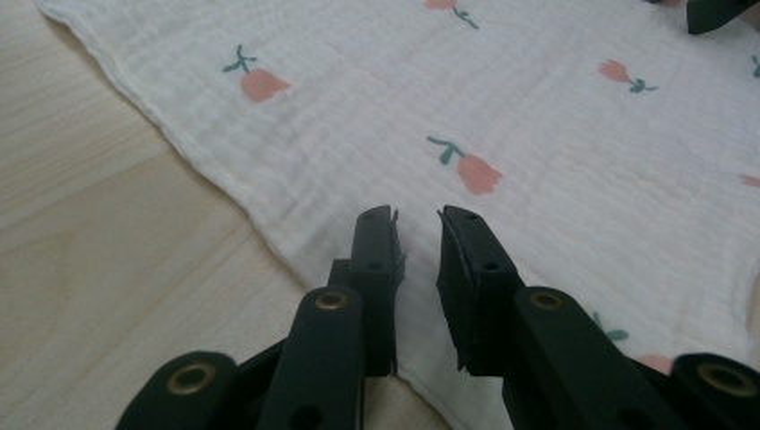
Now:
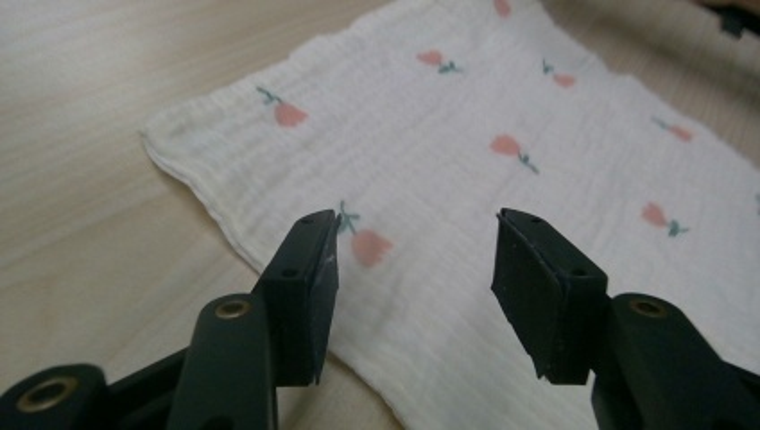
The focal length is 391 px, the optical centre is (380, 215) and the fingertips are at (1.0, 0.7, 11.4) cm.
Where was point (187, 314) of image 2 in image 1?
[218, 278]
